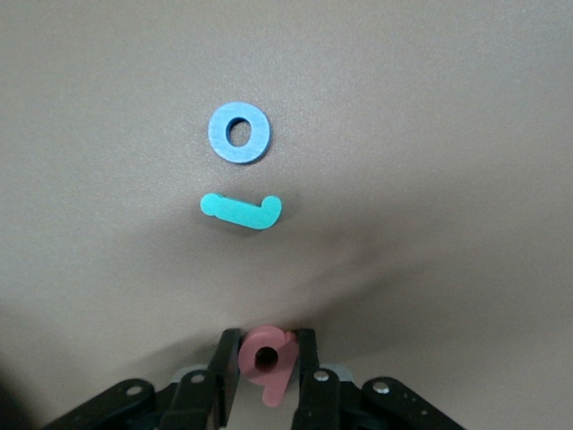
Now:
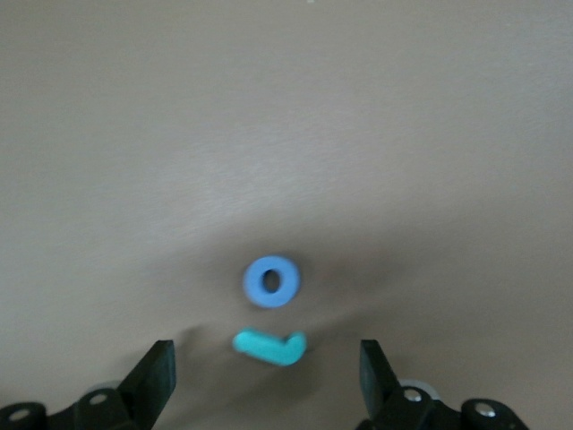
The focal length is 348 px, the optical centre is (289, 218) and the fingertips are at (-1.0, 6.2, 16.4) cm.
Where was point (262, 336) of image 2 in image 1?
[231, 198]
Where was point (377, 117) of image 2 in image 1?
out of view
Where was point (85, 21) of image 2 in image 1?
out of view
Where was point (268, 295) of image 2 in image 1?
[234, 148]
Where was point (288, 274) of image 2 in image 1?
[258, 123]
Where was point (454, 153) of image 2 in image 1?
out of view
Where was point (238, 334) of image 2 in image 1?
[205, 196]
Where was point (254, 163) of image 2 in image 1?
out of view
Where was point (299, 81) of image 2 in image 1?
out of view
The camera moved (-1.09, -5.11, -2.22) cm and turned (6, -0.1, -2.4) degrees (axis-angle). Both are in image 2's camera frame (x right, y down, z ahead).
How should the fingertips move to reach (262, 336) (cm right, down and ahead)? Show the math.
In image 1: (231, 198)
Lens distortion: small
Corrected for the turn = (231, 198) rotated by (-6, 0.1, 2.4) degrees = (232, 232)
Shift in y = 232 − 336 = -104 px
Pixels from centre = 232 − 218 = 14 px
Depth = (focal length × move down − pixels from centre × move ahead) ÷ shift = (348 × (-5.11) − 14 × (-2.22)) ÷ (-104) = (-1778.28 − (-31.08)) ÷ (-104) = -1747.2 ÷ (-104) = 16.8 cm
Right of the camera = (x − centre x) × depth ÷ focal length = (262 − 289) × 16.8 ÷ 348 = -1.3 cm
Down from the camera = (y − centre y) × depth ÷ focal length = (336 − 218) × 16.8 ÷ 348 = 5.7 cm
From the fingertips = (right, down, depth) − fingertips = (-1.3, 5.7, 16.8) − (-1.0, 6.2, 16.4) = (-0.3, -0.5, 0.4) cm
Is that point where the fingertips would close? yes
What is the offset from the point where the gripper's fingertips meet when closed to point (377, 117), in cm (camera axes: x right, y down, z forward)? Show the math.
In image 1: out of view, so can't triangulate
Estimated depth ≈ 17.4 cm
Right of the camera = (x − centre x) × depth ÷ focal length = (377 − 289) × 17.4 ÷ 348 = 4.4 cm
Down from the camera = (y − centre y) × depth ÷ focal length = (117 − 218) × 17.4 ÷ 348 = -5.0 cm
From the fingertips = (right, down, depth) − fingertips = (4.4, -5.0, 17.4) − (-1.0, 6.2, 16.4) = (5.4, -11.2, 1.0) cm
Is that point where the fingertips would close? no
